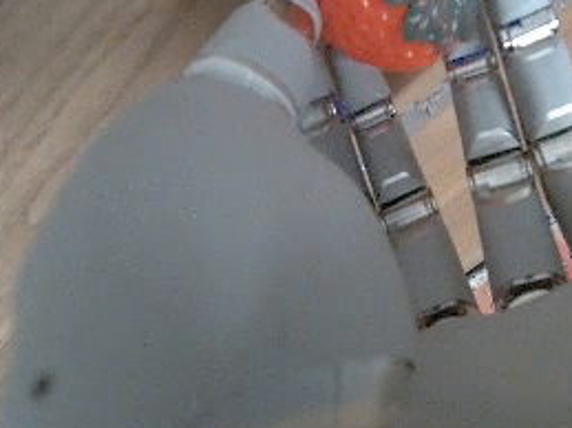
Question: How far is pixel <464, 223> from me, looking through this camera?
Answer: 338 mm

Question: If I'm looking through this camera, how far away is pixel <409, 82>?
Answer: 192 mm

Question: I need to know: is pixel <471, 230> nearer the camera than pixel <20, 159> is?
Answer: nope

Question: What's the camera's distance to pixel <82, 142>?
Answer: 163 mm

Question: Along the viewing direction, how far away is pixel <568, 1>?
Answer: 184 mm

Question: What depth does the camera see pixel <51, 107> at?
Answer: 150 mm

